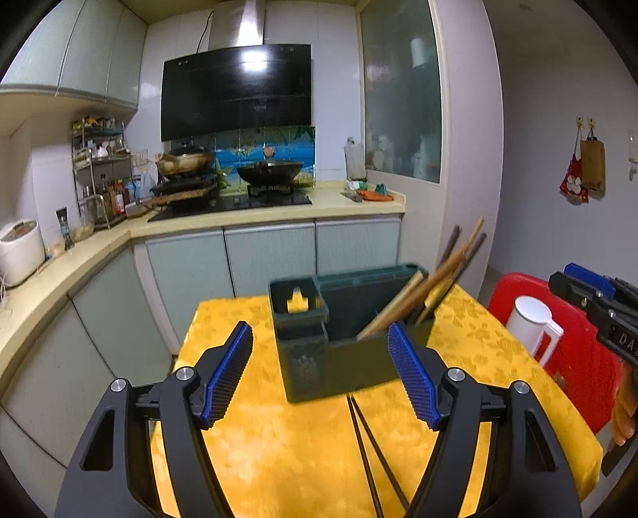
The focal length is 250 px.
Depth of pixel (153, 276) from the viewer?
[A] 916 millimetres
[B] 465 millimetres
Answer:
[A] 916 millimetres
Which sits in front relative to the camera, pixel (157, 180) or pixel (381, 319)?
[A] pixel (381, 319)
[B] pixel (157, 180)
Answer:
[A] pixel (381, 319)
Determine the additional camera distance of pixel (384, 264) over pixel (480, 111).
[A] 504 millimetres
[B] 885 millimetres
[C] 163 millimetres
[D] 287 millimetres
Answer:
[A] 504 millimetres
Please compute the straight-line distance between pixel (468, 309) and pixel (157, 180).
[A] 929 millimetres
[B] 1605 millimetres
Answer:
[B] 1605 millimetres
How far is pixel (153, 276) to pixel (225, 69)?
[A] 1120 millimetres
[B] 1816 millimetres
[C] 2946 millimetres
Answer:
[A] 1120 millimetres
Estimate depth: pixel (468, 309).
[A] 1068 millimetres
[B] 722 millimetres
[C] 1579 millimetres
[D] 488 millimetres
Answer:
[D] 488 millimetres
Range to pixel (225, 69)?
[A] 3128 millimetres
[B] 1708 millimetres
[C] 5728 millimetres
[D] 933 millimetres
Answer:
[D] 933 millimetres
What's the distance between pixel (480, 111) and pixel (381, 319)?
[A] 347 millimetres
[B] 854 millimetres
[C] 545 millimetres
[D] 1339 millimetres
Answer:
[B] 854 millimetres
